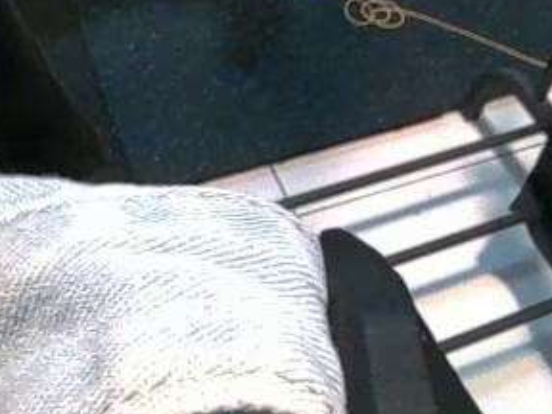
The estimated depth of the point at 14,351 from the camera is 7.2 cm.
Between the point at 133,207 and the point at 311,94, the nearer to the camera turns out to be the point at 133,207.
The distance from the camera to the point at 468,77 minus the distance to the point at 468,154 comes out to 18.3 cm.
The estimated depth of the point at 52,252 from the camera is 7.5 cm.
